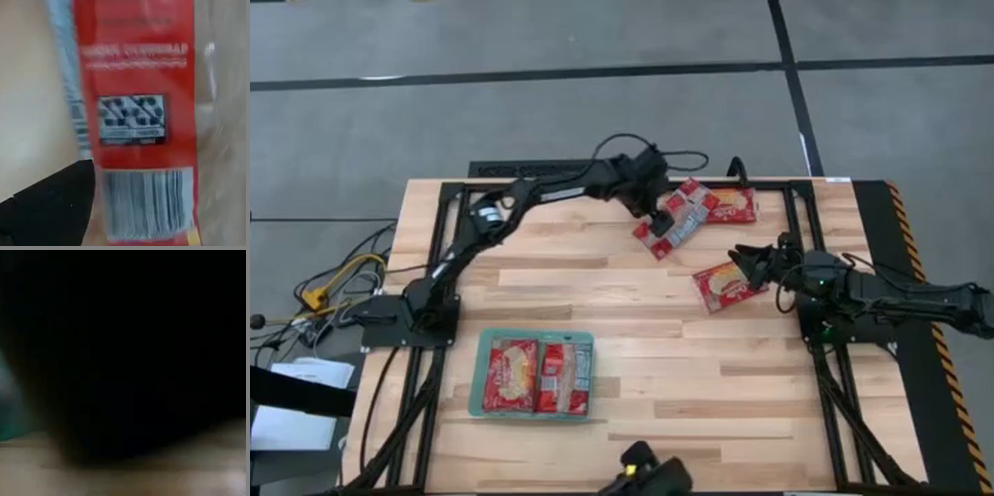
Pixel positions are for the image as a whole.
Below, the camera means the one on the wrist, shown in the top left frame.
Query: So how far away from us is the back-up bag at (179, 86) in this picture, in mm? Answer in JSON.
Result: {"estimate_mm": 129}
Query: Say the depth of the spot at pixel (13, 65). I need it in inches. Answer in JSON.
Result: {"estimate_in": 6.1}
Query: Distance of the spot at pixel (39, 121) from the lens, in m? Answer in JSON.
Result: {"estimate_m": 0.151}
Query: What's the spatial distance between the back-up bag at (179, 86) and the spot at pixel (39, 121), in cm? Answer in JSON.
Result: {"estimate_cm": 6.8}
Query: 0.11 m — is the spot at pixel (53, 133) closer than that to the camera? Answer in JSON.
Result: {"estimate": false}
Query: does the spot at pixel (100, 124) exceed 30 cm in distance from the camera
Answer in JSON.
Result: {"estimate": false}
